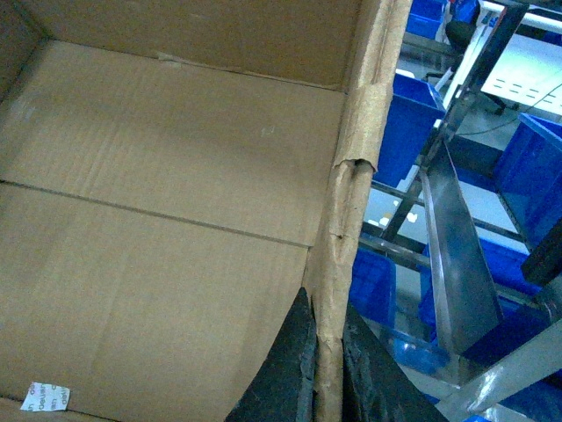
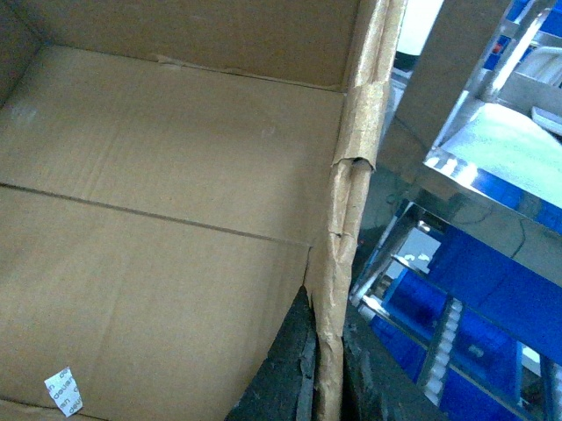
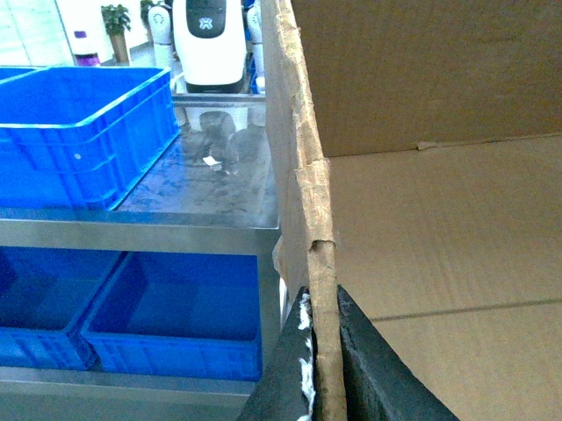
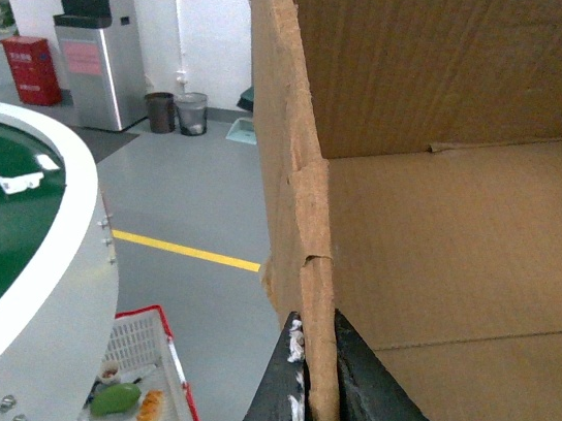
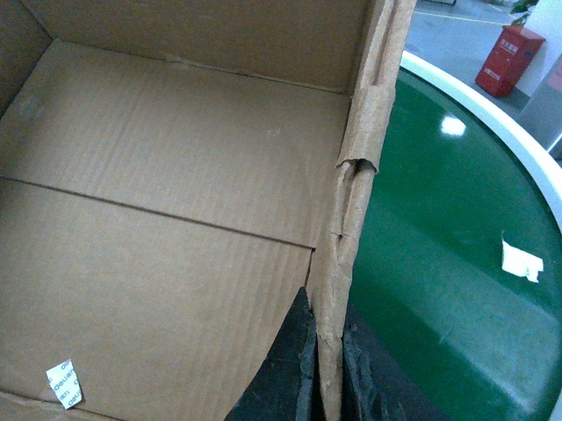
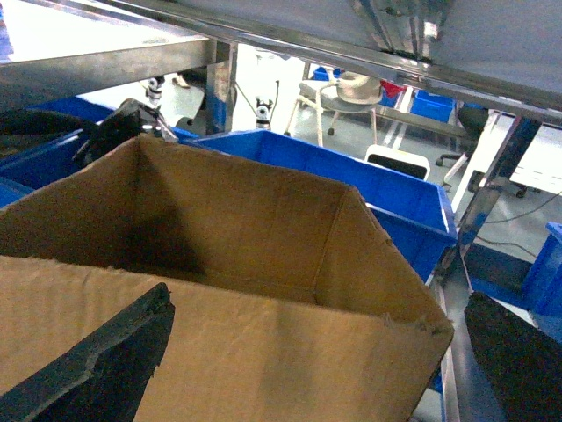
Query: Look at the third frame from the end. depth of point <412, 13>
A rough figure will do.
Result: about 237 millimetres
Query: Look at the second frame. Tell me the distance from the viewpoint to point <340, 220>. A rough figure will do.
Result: about 81 millimetres
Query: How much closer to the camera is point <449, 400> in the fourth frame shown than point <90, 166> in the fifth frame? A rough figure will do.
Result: 53 millimetres
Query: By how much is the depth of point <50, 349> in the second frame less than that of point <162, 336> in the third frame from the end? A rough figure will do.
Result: 1042 millimetres
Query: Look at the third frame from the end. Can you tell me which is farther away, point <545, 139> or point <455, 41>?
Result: point <545, 139>
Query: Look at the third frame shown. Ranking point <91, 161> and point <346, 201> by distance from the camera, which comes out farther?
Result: point <91, 161>
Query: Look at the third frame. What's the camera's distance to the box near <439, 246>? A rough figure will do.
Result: about 295 millimetres
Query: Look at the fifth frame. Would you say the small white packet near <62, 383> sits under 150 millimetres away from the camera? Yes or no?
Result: no
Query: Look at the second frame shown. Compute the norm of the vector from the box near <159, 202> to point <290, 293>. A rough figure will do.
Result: about 129 millimetres
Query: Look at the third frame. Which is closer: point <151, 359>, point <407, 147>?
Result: point <407, 147>
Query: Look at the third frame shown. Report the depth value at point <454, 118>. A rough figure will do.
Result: about 301 millimetres
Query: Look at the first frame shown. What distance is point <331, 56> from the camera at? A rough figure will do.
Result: about 278 millimetres
